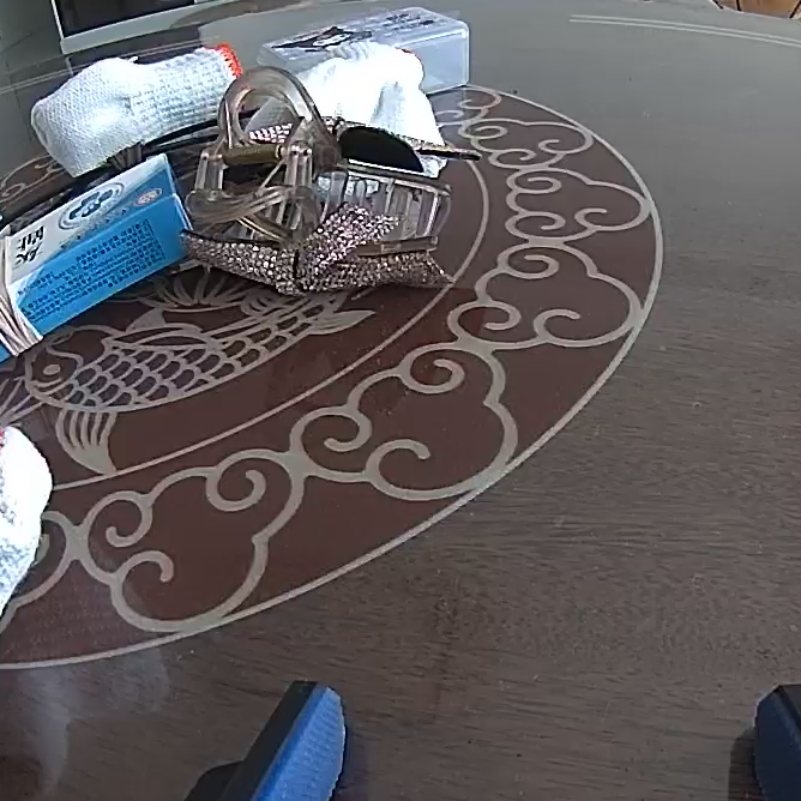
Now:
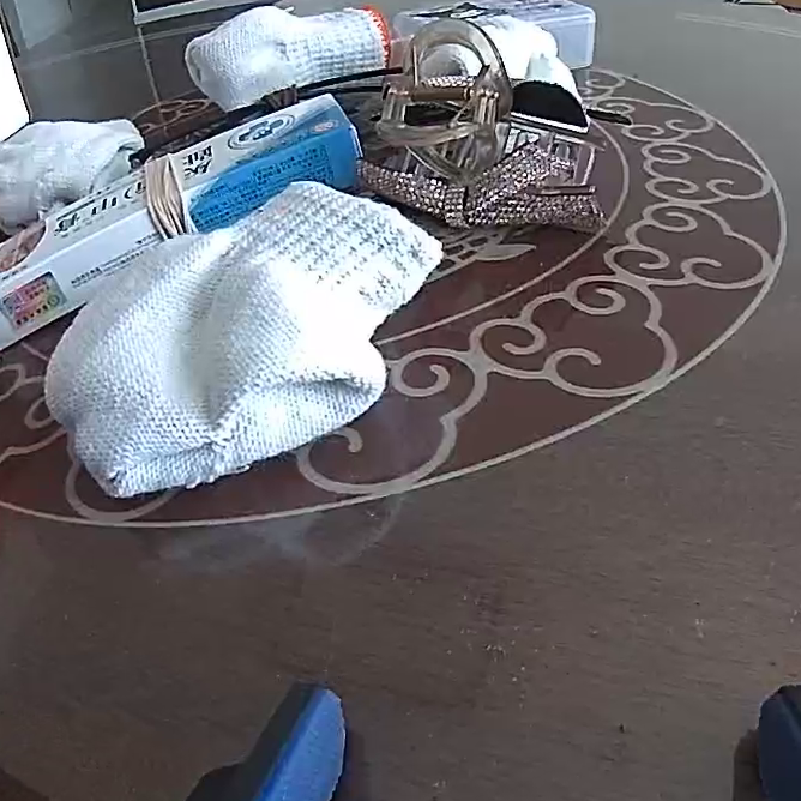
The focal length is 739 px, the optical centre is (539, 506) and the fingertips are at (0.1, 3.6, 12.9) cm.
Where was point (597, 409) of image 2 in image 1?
[433, 509]
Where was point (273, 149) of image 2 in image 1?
[99, 227]
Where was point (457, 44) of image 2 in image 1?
[271, 96]
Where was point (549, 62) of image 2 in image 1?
[403, 92]
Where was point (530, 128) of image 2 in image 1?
[369, 176]
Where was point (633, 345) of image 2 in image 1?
[473, 428]
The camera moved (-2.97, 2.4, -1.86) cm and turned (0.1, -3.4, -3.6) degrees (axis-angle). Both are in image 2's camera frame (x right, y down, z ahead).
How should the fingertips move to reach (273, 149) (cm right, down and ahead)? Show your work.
In image 1: (99, 227)
Lens distortion: too large to triangulate
Depth ≈ 20.4 cm
Right of the camera ≈ -8.4 cm
Down from the camera ≈ -11.3 cm
Offset = (right, down, depth) − fingertips = (-8.4, -11.3, 20.4) − (0.1, 3.6, 12.9) = (-8.5, -14.9, 7.5) cm
Is that point where the fingertips would close? no
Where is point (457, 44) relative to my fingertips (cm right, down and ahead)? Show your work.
In image 1: (271, 96)
Lens distortion: too large to triangulate
Depth ≈ 18.8 cm
Right of the camera ≈ -2.4 cm
Down from the camera ≈ -13.7 cm
Offset = (right, down, depth) − fingertips = (-2.4, -13.7, 18.8) − (0.1, 3.6, 12.9) = (-2.5, -17.3, 5.9) cm
Is that point where the fingertips would close? no
